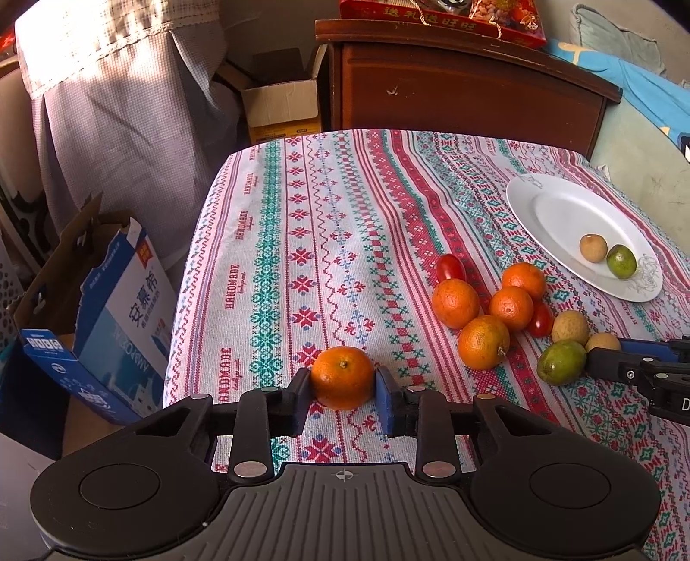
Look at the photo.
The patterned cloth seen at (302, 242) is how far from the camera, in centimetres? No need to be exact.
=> 25cm.
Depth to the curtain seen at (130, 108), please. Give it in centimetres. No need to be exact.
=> 32cm.
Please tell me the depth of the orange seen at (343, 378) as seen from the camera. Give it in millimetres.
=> 139mm.
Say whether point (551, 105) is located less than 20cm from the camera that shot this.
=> No.
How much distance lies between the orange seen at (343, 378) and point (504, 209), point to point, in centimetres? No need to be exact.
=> 25cm.
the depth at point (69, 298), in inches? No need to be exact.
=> 13in.
